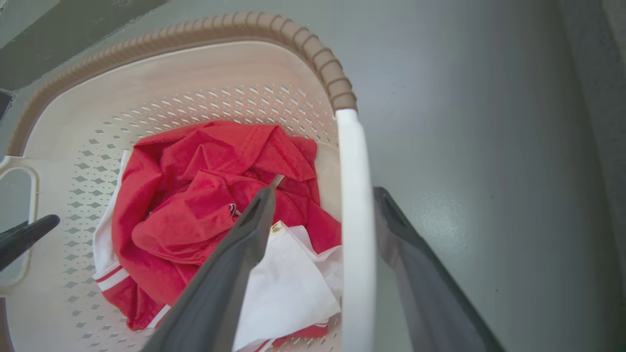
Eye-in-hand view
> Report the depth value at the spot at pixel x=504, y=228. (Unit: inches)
7.6in
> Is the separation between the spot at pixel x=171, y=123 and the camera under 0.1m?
No
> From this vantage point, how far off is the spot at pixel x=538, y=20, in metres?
0.187m
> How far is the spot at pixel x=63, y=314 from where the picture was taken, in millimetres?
198mm
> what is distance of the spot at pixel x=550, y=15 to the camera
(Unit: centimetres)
17.3cm
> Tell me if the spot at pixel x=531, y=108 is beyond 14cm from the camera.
Yes
